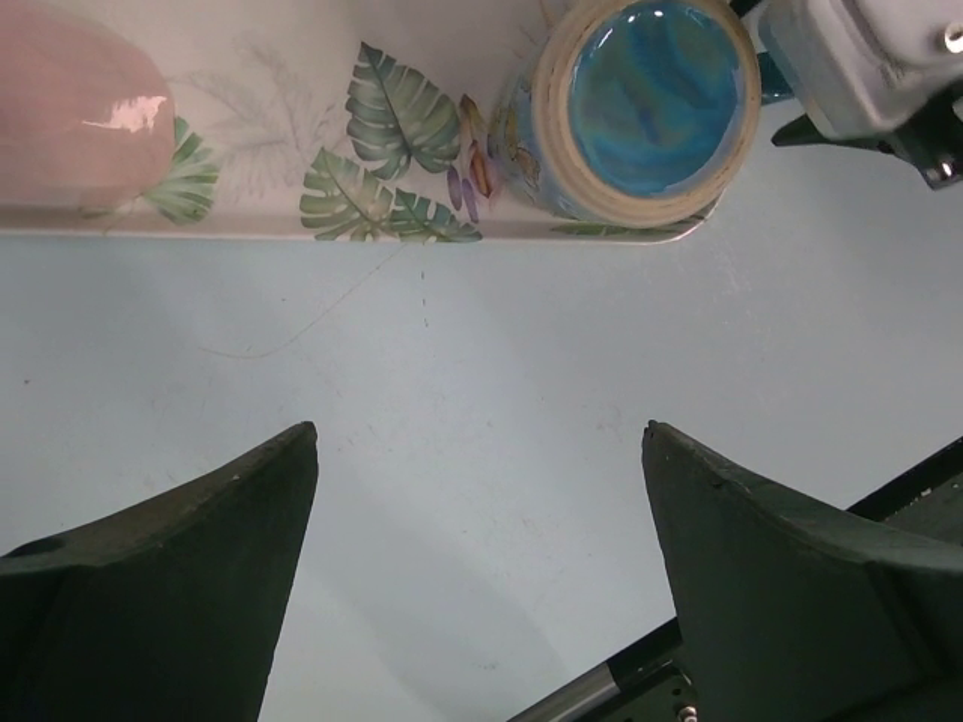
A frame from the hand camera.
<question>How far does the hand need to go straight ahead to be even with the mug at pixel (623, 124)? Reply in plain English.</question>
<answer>Approx. 11.2 cm.</answer>
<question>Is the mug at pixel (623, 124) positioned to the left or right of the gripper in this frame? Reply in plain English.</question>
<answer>Right, as far as I can tell.</answer>
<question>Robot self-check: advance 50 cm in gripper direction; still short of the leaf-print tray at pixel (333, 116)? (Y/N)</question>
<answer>N</answer>
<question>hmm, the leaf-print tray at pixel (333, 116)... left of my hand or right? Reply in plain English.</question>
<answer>Left.</answer>
